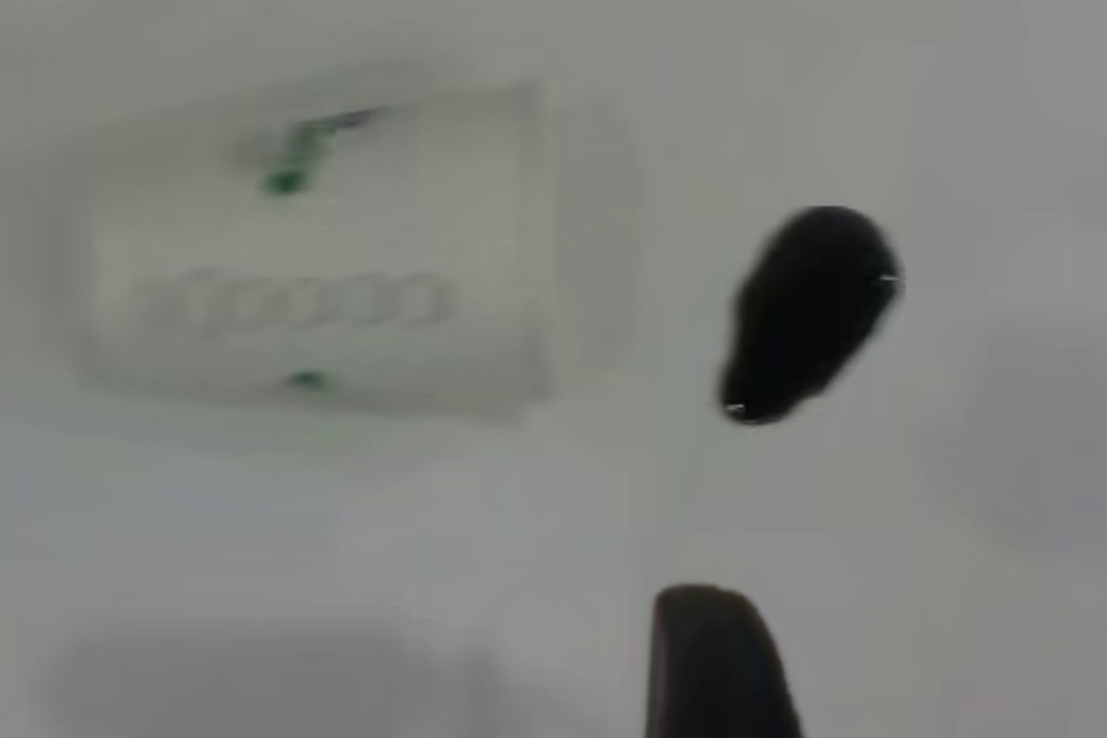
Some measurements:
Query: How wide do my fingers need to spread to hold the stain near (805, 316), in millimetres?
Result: Somewhere near 38 mm.
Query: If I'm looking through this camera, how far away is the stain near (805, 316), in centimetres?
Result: Roughly 46.0 cm from the viewpoint.
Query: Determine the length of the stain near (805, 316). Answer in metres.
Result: That's around 0.075 m.
